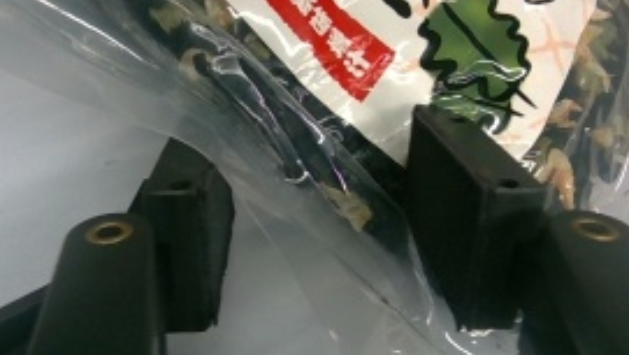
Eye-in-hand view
The picture puts the surface at (525, 302) at a depth of 7.9 cm.
Between the surface at (576, 110) and the surface at (360, 205), the nearer to the camera turns out to be the surface at (360, 205).
In camera coordinates, the surface at (521, 316) has a depth of 8.2 cm.
The estimated depth of the surface at (210, 300) from the camera is 8.1 cm.
The camera depth at the surface at (465, 288) is 8.2 cm.
The camera is separated from the surface at (256, 35) by 8.3 cm.
